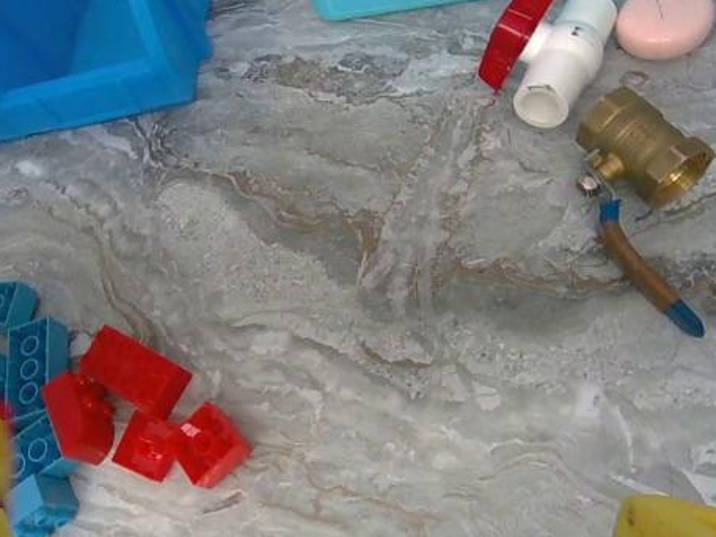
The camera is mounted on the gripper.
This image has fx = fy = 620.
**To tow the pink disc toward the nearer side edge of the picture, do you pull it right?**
yes

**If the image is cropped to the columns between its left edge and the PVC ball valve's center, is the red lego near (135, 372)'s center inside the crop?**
yes

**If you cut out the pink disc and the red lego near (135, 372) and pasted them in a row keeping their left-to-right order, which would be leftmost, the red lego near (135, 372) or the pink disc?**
the red lego

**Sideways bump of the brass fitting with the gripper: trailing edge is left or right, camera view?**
left

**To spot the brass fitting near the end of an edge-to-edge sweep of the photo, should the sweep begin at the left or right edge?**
left

